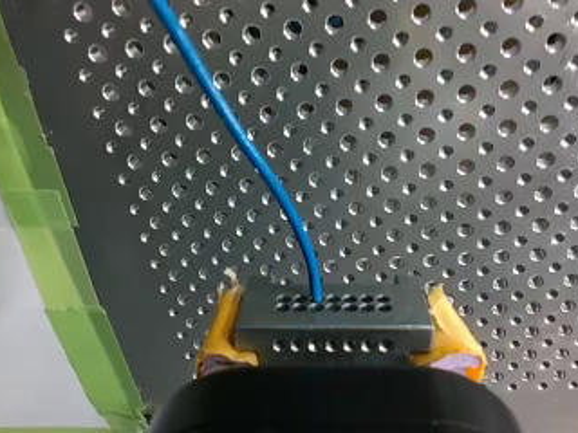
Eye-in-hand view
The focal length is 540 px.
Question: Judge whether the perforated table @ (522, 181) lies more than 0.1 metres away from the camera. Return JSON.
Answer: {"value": true}

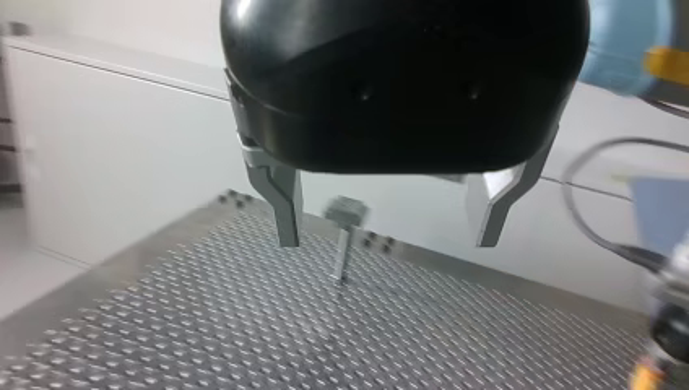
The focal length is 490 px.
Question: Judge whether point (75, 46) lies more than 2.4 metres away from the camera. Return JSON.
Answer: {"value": false}

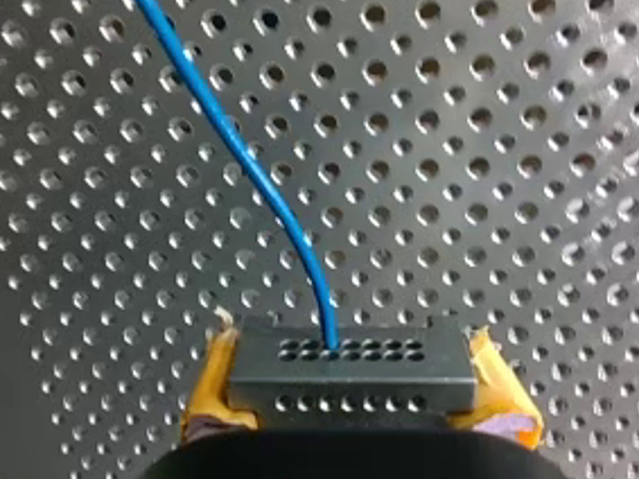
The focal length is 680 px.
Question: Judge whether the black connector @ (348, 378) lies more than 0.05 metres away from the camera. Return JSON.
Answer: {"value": true}

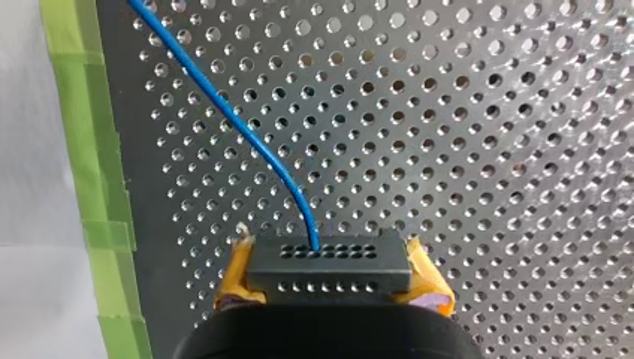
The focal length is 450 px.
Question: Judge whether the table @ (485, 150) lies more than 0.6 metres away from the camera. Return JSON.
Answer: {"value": false}

